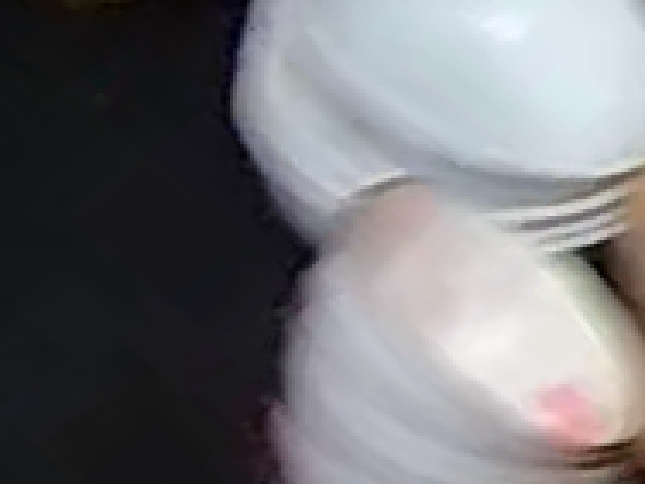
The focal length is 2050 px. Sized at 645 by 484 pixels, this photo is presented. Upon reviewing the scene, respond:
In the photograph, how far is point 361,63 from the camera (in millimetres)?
789

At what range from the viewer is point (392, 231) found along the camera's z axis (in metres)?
0.657

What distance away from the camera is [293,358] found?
642mm

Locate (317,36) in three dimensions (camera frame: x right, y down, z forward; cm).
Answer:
(-0.2, -7.8, 78.1)

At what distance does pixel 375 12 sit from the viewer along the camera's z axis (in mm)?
782

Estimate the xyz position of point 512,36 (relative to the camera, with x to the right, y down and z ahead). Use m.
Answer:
(0.073, -0.080, 0.803)

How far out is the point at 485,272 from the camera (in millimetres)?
682

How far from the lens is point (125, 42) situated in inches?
30.76

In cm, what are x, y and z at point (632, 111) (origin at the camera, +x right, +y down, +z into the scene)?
(12.4, -5.2, 83.4)

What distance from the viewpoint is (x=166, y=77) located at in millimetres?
783

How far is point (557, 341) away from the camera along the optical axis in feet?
2.291

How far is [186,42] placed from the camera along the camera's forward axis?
0.809 meters
